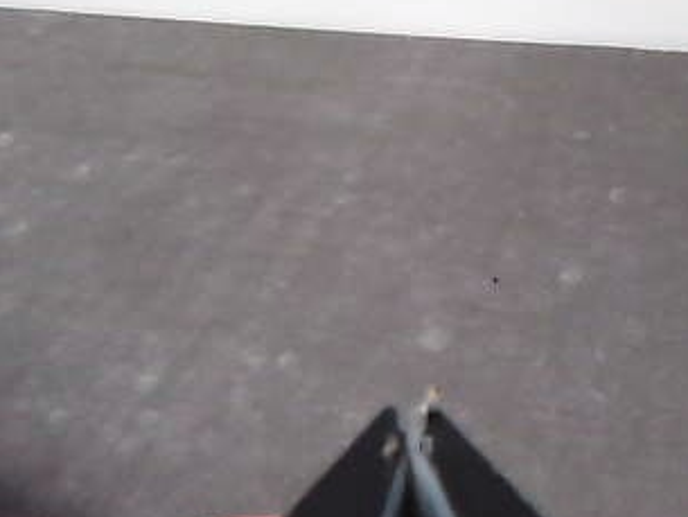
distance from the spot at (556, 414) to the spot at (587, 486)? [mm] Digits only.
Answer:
45
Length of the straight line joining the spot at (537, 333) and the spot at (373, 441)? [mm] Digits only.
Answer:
420
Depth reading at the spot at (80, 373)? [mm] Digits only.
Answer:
536
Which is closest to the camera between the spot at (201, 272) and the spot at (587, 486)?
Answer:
spot at (587, 486)
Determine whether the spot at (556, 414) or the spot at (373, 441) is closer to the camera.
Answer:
spot at (373, 441)
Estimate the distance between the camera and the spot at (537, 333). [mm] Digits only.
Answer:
526
